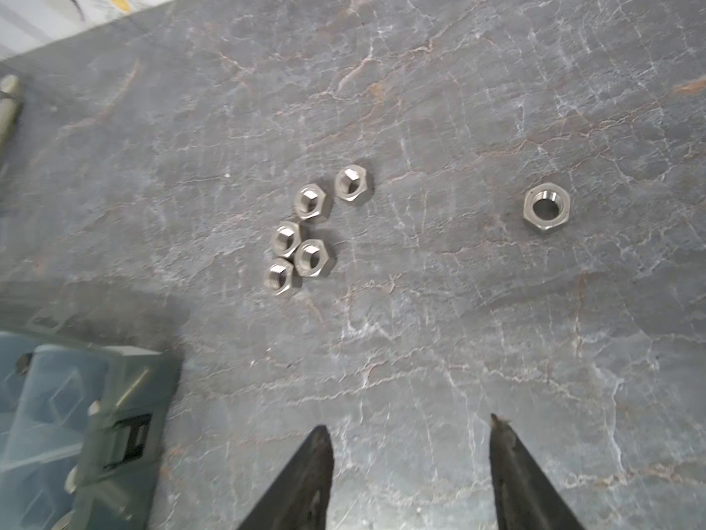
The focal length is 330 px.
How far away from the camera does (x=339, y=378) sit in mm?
217

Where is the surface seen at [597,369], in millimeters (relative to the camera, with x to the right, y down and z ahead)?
(124, 50, 150)

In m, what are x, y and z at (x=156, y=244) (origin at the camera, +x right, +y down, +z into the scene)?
(-0.168, -0.018, 0.322)

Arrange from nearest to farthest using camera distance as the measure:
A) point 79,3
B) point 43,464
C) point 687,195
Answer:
point 687,195
point 43,464
point 79,3

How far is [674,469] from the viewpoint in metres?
0.130

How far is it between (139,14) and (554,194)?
481 mm

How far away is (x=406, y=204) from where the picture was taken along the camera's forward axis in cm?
21.5

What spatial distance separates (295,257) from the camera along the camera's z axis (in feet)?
0.767

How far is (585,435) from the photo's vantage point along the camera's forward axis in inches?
5.85

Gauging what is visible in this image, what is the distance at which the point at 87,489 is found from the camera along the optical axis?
9.26 inches

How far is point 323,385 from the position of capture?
0.222 metres

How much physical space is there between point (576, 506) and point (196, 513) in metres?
0.242

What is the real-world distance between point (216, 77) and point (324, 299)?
0.234 m

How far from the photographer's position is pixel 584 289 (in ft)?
0.519

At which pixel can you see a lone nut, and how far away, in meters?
(546,207), 0.169 meters

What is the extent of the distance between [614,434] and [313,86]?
0.962 ft

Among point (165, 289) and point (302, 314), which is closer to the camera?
point (302, 314)

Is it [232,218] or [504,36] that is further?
[232,218]
